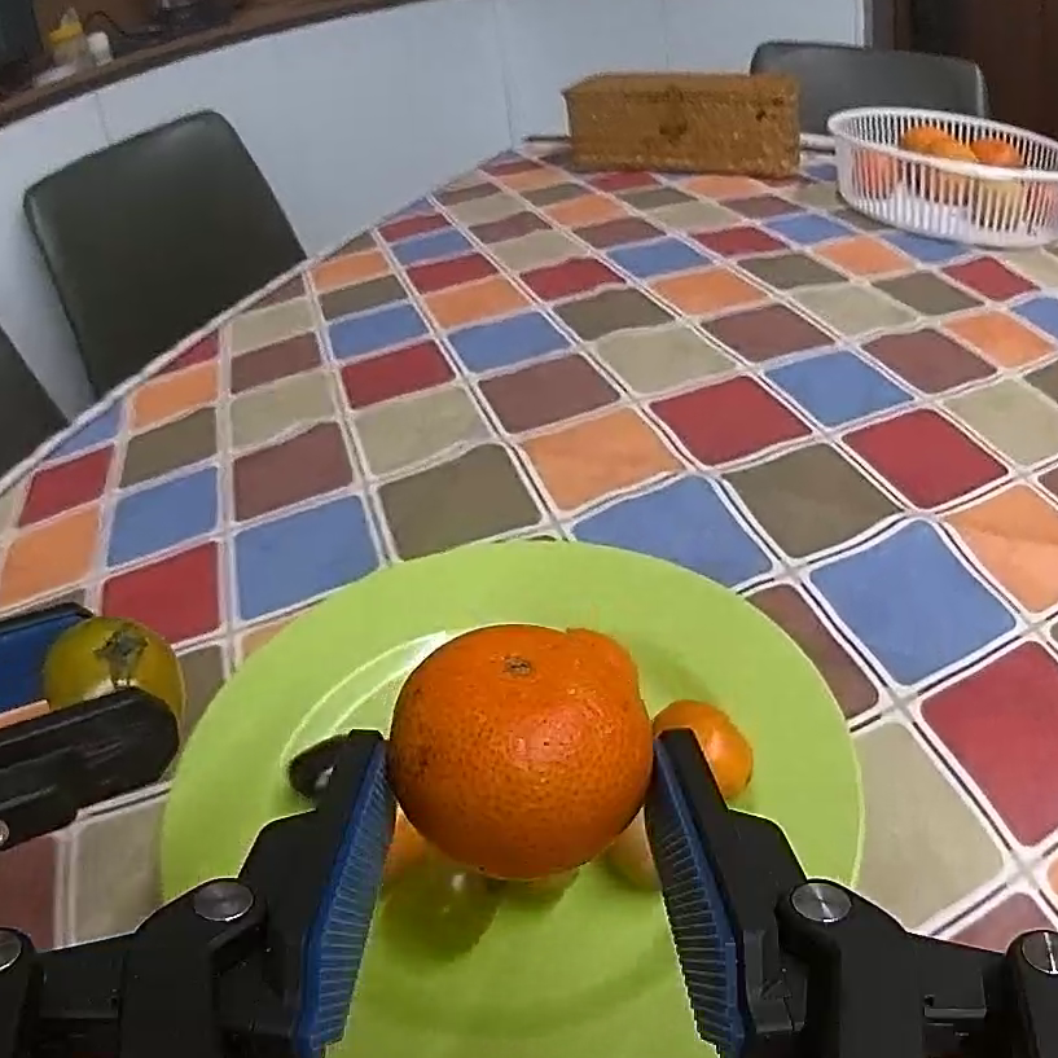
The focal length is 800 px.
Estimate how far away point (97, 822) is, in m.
0.256
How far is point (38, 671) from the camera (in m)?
0.140
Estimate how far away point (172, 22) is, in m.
1.254
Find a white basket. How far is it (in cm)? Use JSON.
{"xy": [921, 194], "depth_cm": 59.5}
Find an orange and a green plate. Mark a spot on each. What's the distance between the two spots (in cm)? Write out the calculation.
Orange: pixel (518, 750), depth ≈ 10.3 cm
Green plate: pixel (554, 1024), depth ≈ 18.2 cm
Offset in the image plane ≈ 10.1 cm
Depth offset = 18.2 - 10.3 = 7.9 cm
Distance = √(offset in the image plane² + depth offset²) = √(10.1² + 7.9²) = 12.8 cm
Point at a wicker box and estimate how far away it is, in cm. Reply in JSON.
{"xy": [712, 124], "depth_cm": 74.7}
